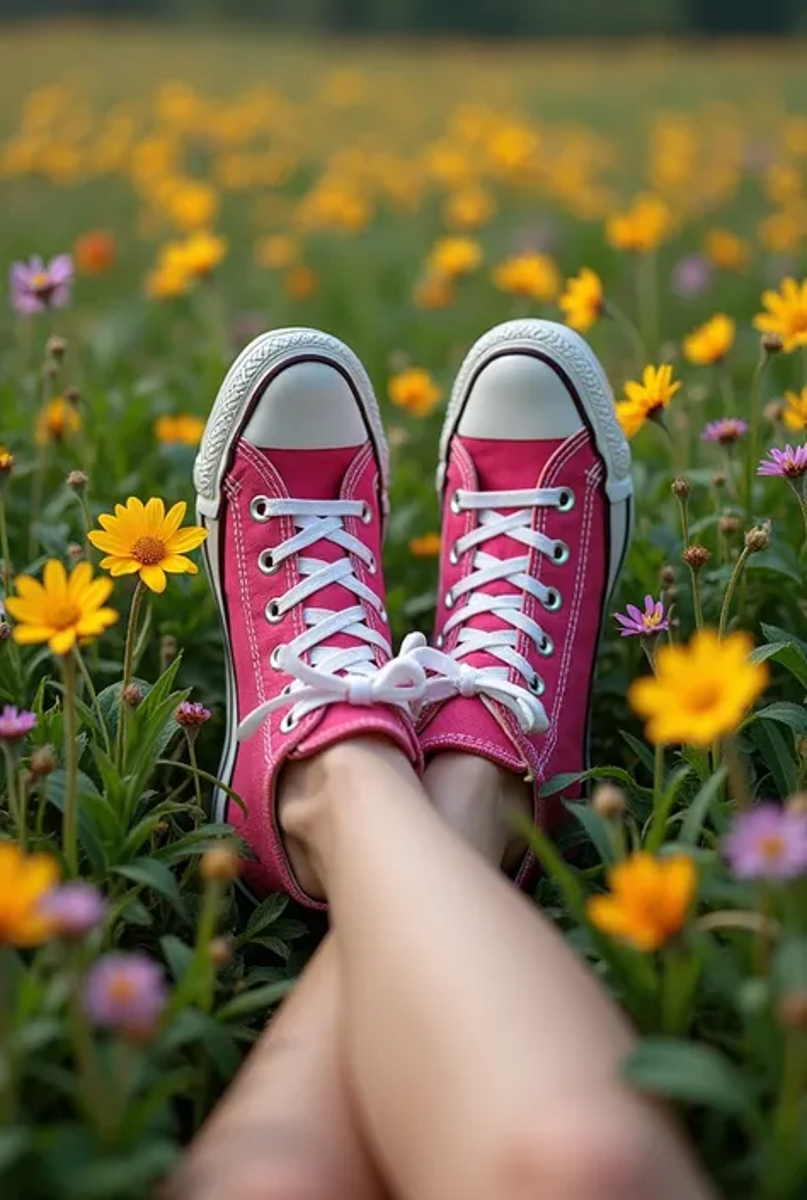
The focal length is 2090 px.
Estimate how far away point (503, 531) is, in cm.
98.9
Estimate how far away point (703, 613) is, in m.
1.00
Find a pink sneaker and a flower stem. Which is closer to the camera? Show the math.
Pink sneaker: at (297, 574), depth ≈ 94.5 cm
Flower stem: at (70, 770), depth ≈ 75.5 cm
Compare the depths: 75.5 < 94.5
Closer to the camera: flower stem
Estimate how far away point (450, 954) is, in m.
0.70
